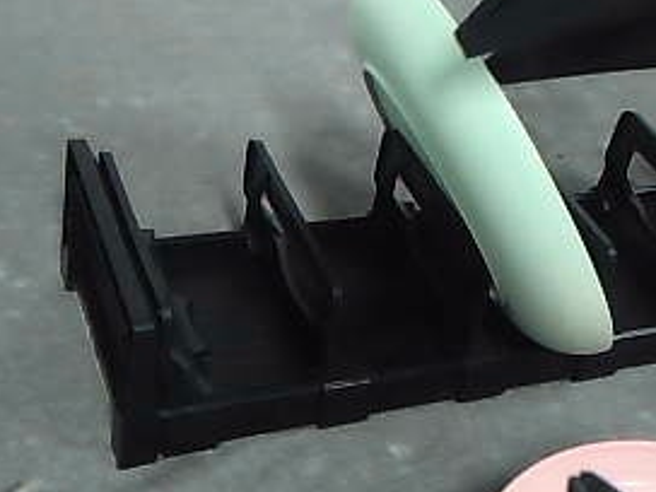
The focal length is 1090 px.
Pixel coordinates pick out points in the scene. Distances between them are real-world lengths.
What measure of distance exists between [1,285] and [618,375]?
0.295 m

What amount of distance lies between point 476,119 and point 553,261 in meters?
0.061

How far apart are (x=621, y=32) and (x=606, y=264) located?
150mm

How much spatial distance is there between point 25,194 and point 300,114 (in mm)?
178

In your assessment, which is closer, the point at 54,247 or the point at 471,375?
the point at 471,375

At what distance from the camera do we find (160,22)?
2.308ft

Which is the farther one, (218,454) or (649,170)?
(649,170)

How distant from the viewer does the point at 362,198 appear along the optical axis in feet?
1.971

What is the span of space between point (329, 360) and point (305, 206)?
0.144 metres

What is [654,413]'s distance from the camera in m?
0.517

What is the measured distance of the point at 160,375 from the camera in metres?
0.415

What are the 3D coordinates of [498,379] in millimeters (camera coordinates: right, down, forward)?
(77, 61, 499)

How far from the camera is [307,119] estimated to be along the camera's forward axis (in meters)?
0.649

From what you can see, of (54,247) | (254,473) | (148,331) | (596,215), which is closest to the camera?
(148,331)

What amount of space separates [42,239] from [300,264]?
0.143 metres

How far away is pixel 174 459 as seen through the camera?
0.445 m

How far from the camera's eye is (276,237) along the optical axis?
1.642 feet

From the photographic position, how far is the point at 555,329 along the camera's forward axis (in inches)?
17.32

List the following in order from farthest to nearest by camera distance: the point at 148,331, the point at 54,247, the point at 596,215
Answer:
1. the point at 596,215
2. the point at 54,247
3. the point at 148,331

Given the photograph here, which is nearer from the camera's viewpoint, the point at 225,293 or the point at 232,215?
the point at 225,293

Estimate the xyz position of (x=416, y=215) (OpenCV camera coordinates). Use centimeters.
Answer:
(4.3, -1.5, 54.1)

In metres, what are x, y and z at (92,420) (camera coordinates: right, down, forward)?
(-0.098, 0.073, 0.452)

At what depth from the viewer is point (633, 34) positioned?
38.4cm
